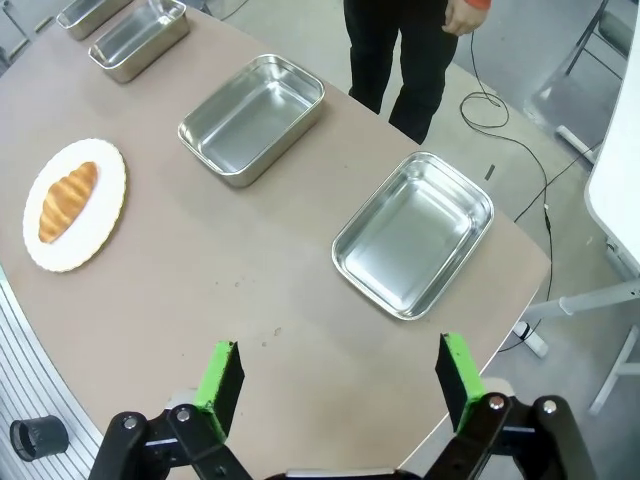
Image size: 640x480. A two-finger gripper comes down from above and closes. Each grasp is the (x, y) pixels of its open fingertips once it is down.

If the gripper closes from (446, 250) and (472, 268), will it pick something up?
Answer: Yes

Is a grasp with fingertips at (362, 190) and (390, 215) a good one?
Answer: Yes

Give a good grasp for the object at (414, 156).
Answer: [[451, 251], [467, 267]]

